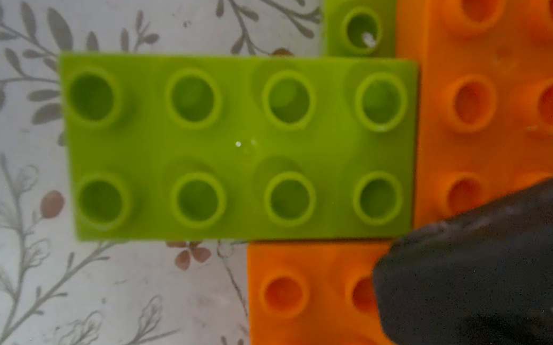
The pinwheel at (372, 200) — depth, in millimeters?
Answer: 63 millimeters
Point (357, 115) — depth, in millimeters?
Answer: 61 millimeters
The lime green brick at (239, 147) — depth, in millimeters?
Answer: 64 millimeters
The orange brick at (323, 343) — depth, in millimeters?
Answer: 68 millimeters
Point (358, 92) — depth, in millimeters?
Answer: 61 millimeters
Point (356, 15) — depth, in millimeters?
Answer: 73 millimeters
